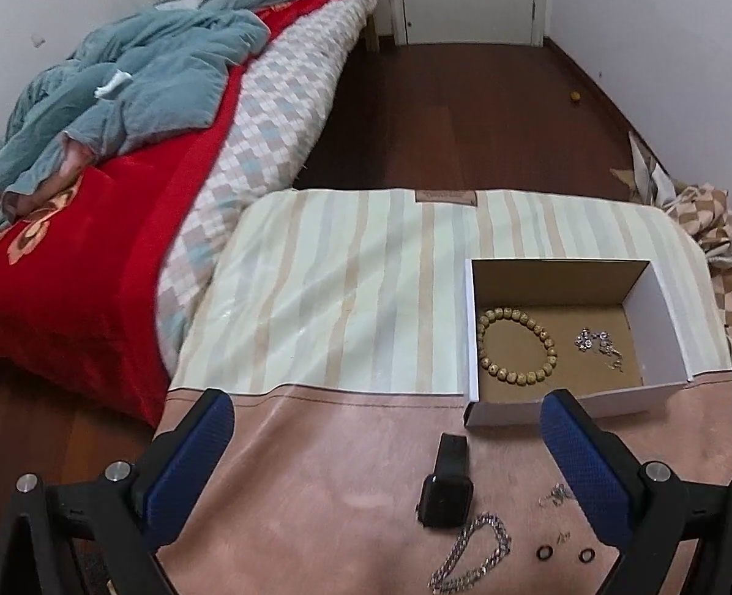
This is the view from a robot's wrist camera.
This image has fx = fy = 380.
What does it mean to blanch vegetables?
Boil them briefly, then cool them in ice water
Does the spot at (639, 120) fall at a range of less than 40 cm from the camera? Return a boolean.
false
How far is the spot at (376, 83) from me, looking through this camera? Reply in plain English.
Looks like 160.5 cm.
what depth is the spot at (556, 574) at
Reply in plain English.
The depth is 20.3 cm.
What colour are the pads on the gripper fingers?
Dark blue
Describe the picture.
A gripper is held over a covered table with jewellery, a watch and an open box on it, in a bedroom with a bed on the left and a door at the back.
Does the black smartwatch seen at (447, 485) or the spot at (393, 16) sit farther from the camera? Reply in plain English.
Probably the spot at (393, 16).
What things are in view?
There is a bed with bedding, a table with a striped cover, an open box, a beaded bracelet, a watch, a silver chain, small rings and other bits of jewellery, and two gripper fingers.
